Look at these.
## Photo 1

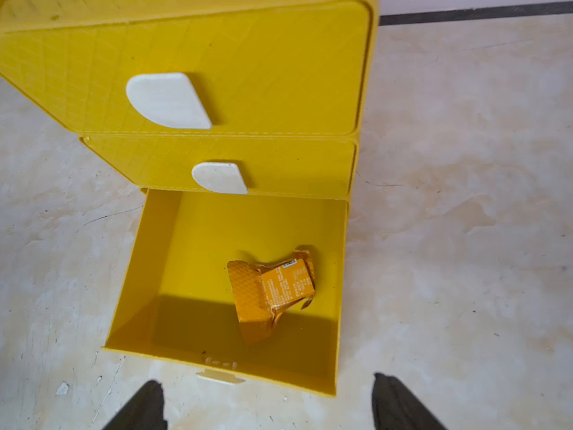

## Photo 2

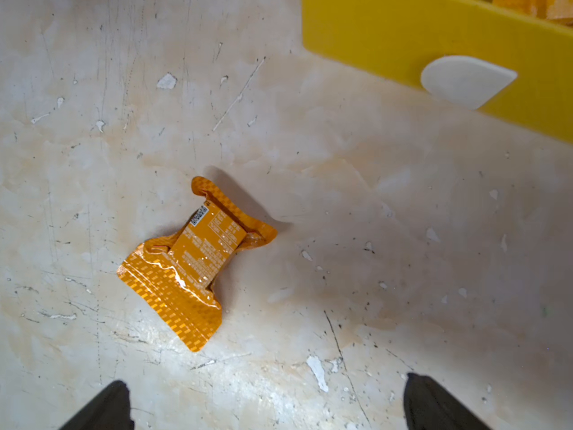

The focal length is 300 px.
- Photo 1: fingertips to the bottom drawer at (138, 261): 22.3 centimeters
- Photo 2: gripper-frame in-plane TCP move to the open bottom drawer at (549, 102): Right 14.7 centimeters; up 6.9 centimeters
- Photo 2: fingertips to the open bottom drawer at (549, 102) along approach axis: 10.9 centimeters
